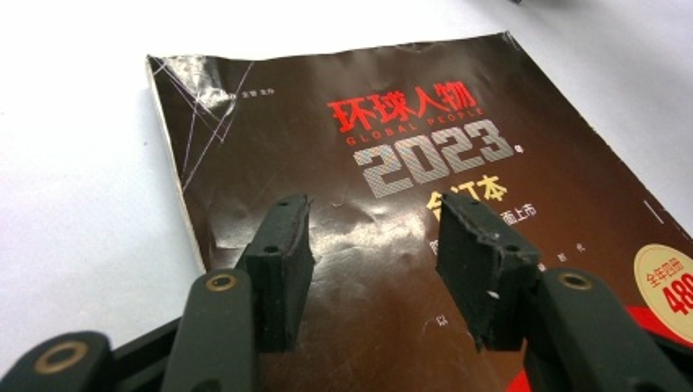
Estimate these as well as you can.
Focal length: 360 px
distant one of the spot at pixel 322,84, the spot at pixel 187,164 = spot at pixel 322,84
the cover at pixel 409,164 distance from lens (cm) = 15
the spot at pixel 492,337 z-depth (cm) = 7
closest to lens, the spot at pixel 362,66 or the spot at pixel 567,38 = spot at pixel 362,66
